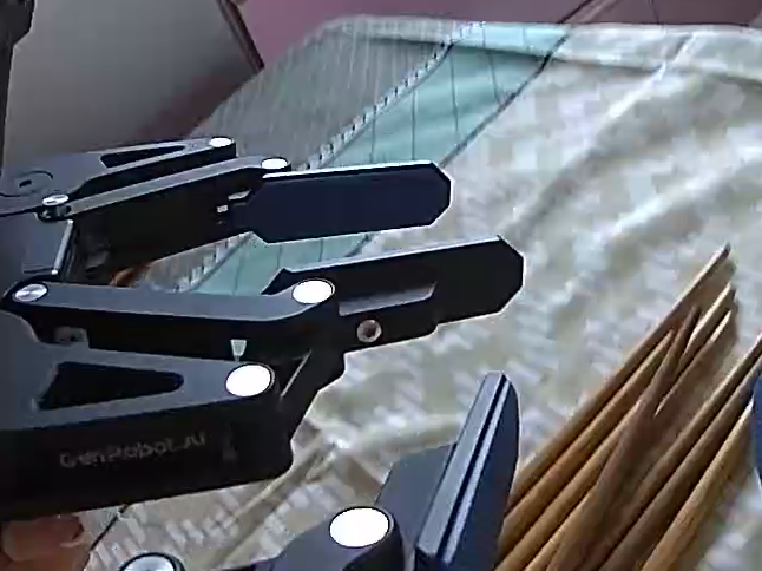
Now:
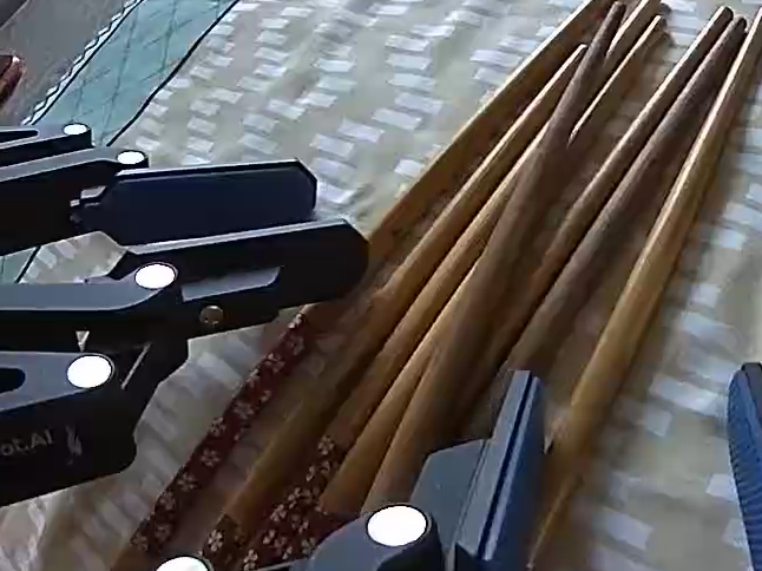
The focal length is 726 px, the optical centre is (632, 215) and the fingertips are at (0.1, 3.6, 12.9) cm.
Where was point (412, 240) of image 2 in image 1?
[536, 482]
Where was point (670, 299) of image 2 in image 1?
[709, 536]
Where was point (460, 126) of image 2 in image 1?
[576, 398]
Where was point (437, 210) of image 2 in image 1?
[555, 460]
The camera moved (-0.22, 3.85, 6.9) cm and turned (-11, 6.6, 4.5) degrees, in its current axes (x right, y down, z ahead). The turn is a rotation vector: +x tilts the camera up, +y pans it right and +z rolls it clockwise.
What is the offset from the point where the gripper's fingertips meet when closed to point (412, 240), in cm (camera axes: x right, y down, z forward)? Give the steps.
In image 1: (536, 482)
Lens distortion: too large to triangulate
Depth by eye ≈ 16.6 cm
Right of the camera ≈ -5.2 cm
Down from the camera ≈ 0.6 cm
From the fingertips = (right, down, depth) − fingertips = (-5.2, 0.6, 16.6) − (0.1, 3.6, 12.9) = (-5.3, -3.0, 3.7) cm
Would the fingertips close on that exact spot? no
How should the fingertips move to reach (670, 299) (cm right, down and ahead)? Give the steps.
In image 1: (709, 536)
Lens distortion: too large to triangulate
Depth by eye ≈ 14.7 cm
Right of the camera = (x − centre x) × depth / focal length = (670 − 632) × 14.7 / 726 = 0.8 cm
Down from the camera = (y − centre y) × depth / focal length = (299 − 215) × 14.7 / 726 = 1.7 cm
From the fingertips = (right, down, depth) − fingertips = (0.8, 1.7, 14.7) − (0.1, 3.6, 12.9) = (0.7, -1.9, 1.8) cm
Would the fingertips close on that exact spot? no
